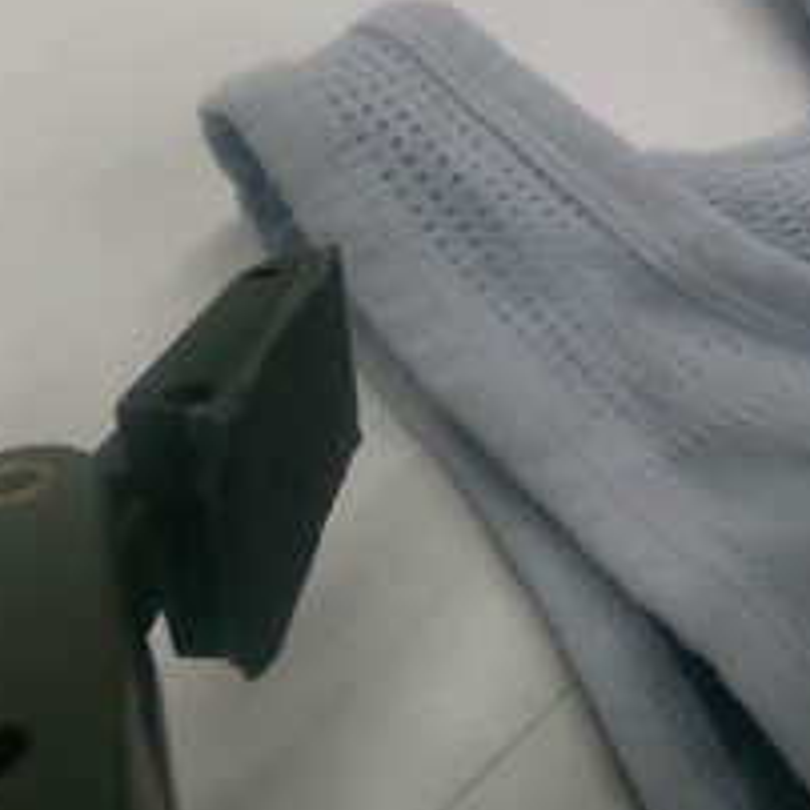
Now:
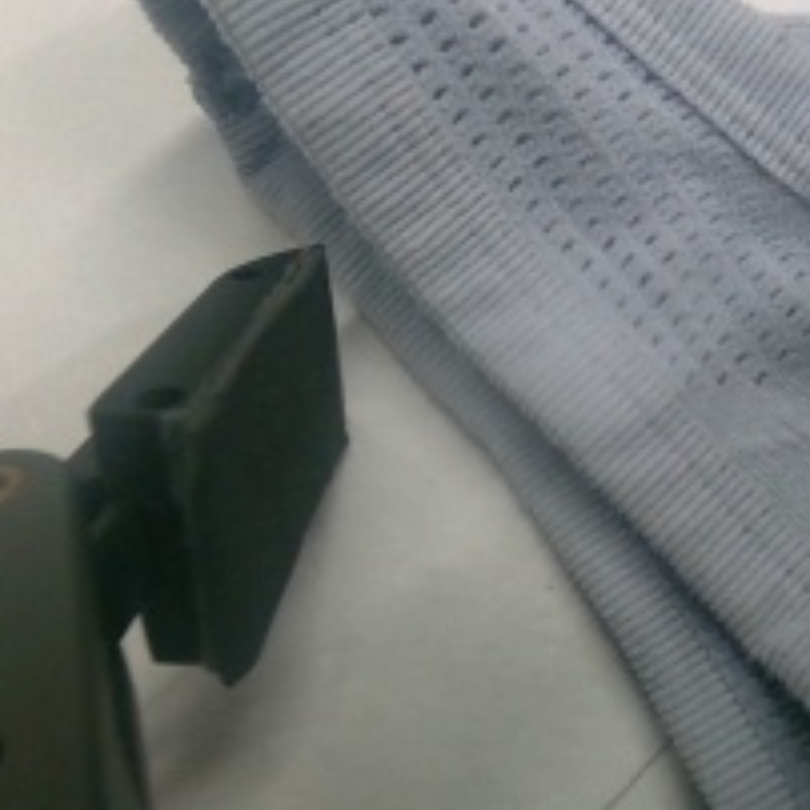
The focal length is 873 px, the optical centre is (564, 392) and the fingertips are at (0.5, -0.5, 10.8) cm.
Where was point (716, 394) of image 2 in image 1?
[614, 422]
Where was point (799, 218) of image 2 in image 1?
[675, 299]
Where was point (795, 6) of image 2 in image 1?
[689, 145]
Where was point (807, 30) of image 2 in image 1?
[693, 164]
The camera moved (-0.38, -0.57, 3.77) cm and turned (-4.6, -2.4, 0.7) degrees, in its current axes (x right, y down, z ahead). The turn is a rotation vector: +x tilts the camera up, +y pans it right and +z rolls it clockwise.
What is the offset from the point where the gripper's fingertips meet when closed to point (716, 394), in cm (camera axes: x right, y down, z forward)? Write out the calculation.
Match in image 1: (614, 422)
Lens distortion: small
Corrected for the turn = (614, 422) rotated by (4.6, 2.4, -0.7) degrees = (651, 351)
Shift in x = 651 − 716 = -65 px
Pixels from centre = 651 − 564 = 87 px
Depth = (focal length × move right − pixels from centre × move ahead) / shift = (873 × (-0.38) − 87 × 3.77) / (-65) = (-331.74 − 327.99) / (-65) = -659.73 / (-65) = 10.1 cm
Right of the camera = (x − centre x) × depth / focal length = (716 − 564) × 10.1 / 873 = 1.8 cm
Down from the camera = (y − centre y) × depth / focal length = (394 − 392) × 10.1 / 873 = 0.0 cm
From the fingertips = (right, down, depth) − fingertips = (1.8, 0.0, 10.1) − (0.5, -0.5, 10.8) = (1.3, 0.5, -0.7) cm
Is that point where the fingertips would close? yes
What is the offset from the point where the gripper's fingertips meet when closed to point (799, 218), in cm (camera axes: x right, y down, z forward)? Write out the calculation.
Match in image 1: (675, 299)
Lens distortion: small
Corrected for the turn = (675, 299) rotated by (4.6, 2.4, -0.7) degrees = (712, 225)
Shift in x = 712 − 799 = -87 px
Pixels from centre = 712 − 564 = 148 px
Depth = (focal length × move right − pixels from centre × move ahead) / shift = (873 × (-0.38) − 148 × 3.77) / (-87) = (-331.74 − 557.96) / (-87) = -889.7 / (-87) = 10.2 cm
Right of the camera = (x − centre x) × depth / focal length = (799 − 564) × 10.2 / 873 = 2.7 cm
Down from the camera = (y − centre y) × depth / focal length = (218 − 392) × 10.2 / 873 = -2.0 cm
From the fingertips = (right, down, depth) − fingertips = (2.7, -2.0, 10.2) − (0.5, -0.5, 10.8) = (2.2, -1.5, -0.6) cm
Is that point where the fingertips would close? maybe
